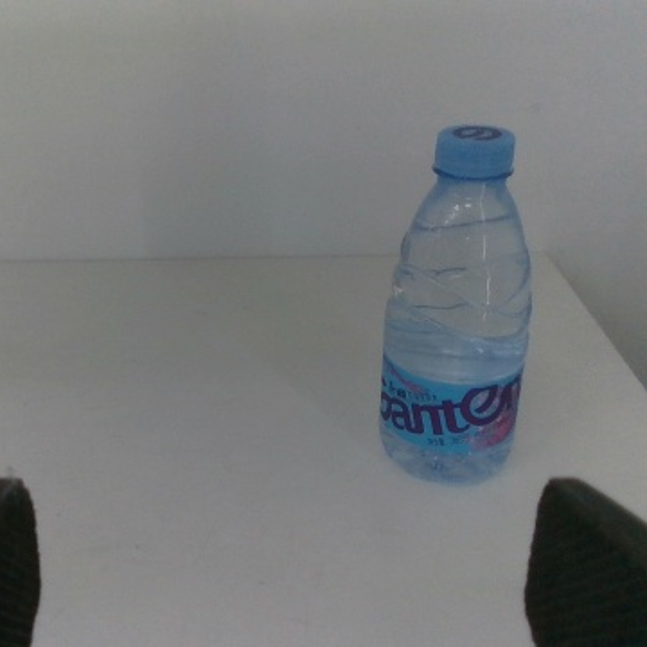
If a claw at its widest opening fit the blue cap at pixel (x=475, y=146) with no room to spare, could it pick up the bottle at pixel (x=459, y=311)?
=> no
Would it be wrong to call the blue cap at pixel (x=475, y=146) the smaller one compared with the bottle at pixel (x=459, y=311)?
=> no
